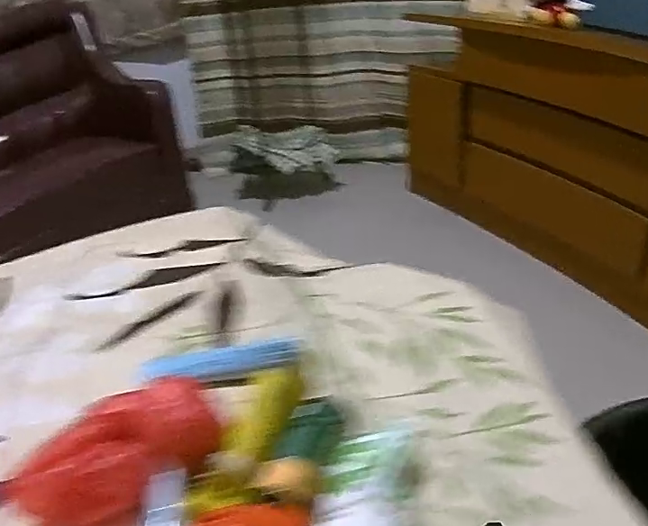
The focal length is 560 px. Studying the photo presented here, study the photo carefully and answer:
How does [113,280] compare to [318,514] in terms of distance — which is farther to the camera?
[113,280]

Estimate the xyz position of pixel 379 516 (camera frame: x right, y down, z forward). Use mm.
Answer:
(20, 85, 172)

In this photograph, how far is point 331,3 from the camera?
6.813ft

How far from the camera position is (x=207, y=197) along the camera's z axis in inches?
87.29

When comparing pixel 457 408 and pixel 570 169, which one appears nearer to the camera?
pixel 457 408

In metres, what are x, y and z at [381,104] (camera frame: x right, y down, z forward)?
(0.238, -0.672, 2.254)

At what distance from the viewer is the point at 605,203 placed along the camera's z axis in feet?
4.190

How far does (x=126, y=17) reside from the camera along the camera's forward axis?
2.148 m

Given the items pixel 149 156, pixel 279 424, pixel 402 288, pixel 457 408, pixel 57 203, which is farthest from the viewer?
pixel 149 156

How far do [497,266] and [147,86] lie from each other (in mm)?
1278

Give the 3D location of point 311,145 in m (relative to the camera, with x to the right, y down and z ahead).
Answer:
(-0.045, -0.449, 2.067)

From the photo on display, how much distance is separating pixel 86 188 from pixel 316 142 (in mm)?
859

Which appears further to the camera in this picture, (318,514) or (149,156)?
(149,156)

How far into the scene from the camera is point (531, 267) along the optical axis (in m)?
1.539

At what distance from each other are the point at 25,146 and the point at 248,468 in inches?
81.26

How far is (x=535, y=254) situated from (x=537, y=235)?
0.212ft

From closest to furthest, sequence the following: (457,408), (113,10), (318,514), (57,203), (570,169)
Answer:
(318,514), (457,408), (570,169), (57,203), (113,10)

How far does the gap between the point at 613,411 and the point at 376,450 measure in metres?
0.287

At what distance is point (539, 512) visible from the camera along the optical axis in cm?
18.7

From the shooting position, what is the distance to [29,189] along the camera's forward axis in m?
1.597

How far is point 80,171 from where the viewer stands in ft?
5.492

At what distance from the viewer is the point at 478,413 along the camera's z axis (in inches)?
9.34

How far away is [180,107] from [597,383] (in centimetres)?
205.0
